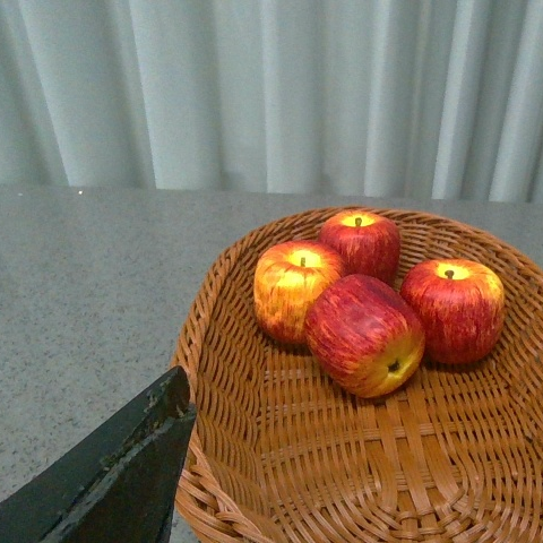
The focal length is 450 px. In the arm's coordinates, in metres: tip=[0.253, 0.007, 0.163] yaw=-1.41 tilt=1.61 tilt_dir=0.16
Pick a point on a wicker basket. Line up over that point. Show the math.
Wicker basket: at (462, 457)
Where the gripper would land: below the picture
Offset right in the picture ~ 0.068 m
Offset up in the picture ~ 0.095 m
Picture right, in the arm's axes = (cos(yaw), sin(yaw)) = (cos(-1.41), sin(-1.41)) = (0.160, -0.987)
Picture up, in the arm's axes = (-sin(yaw), cos(yaw)) = (0.987, 0.160)
Move = offset right * picture right + offset up * picture up = 0.068 * (0.160, -0.987) + 0.095 * (0.987, 0.160) = (0.105, -0.052) m
Goal = tip + move = (0.253, 0.007) + (0.105, -0.052) = (0.358, -0.045) m
Distance to move = sqrt(0.105**2 + (-0.052)**2) = 0.117 m
Lined up already (within 0.02 m)? 0.117 >= 0.02, so no
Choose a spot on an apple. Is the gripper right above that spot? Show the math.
Apple: at (364, 333)
Where the gripper would land: below the picture
Offset right in the picture ~ 0.013 m
Offset up in the picture ~ 0.131 m
Picture right, in the arm's axes = (cos(yaw), sin(yaw)) = (cos(-1.41), sin(-1.41)) = (0.160, -0.987)
Picture up, in the arm's axes = (-sin(yaw), cos(yaw)) = (0.987, 0.160)
Move = offset right * picture right + offset up * picture up = 0.013 * (0.160, -0.987) + 0.131 * (0.987, 0.160) = (0.131, 0.008) m
Goal = tip + move = (0.253, 0.007) + (0.131, 0.008) = (0.384, 0.015) m
Distance to move = sqrt(0.131**2 + 0.008**2) = 0.131 m
Lined up (within 0.02 m)? 0.131 >= 0.02, so no
